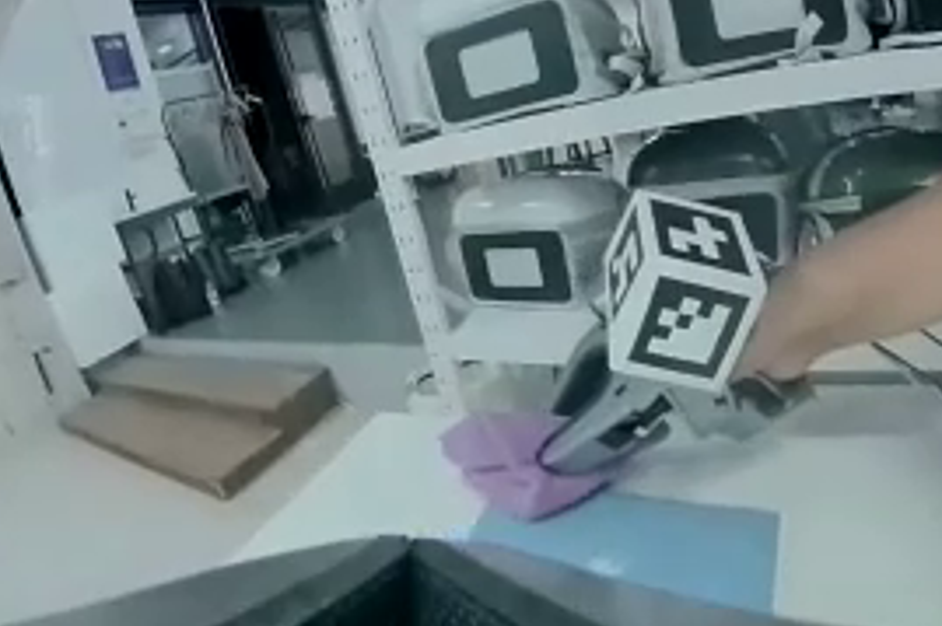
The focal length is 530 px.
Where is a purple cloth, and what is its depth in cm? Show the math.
Position in the image: (495, 445)
Edges: (484, 416), (565, 509)
Apparent size = √((565 - 484)² + (509 - 416)²) = 123 px
Real size ≈ 8.8 cm
Distance from the camera = focal length × real size / apparent size = 530 × 8.8 / 123 = 37.9 cm
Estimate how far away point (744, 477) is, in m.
0.350
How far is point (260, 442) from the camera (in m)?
2.040
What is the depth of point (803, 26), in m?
0.537
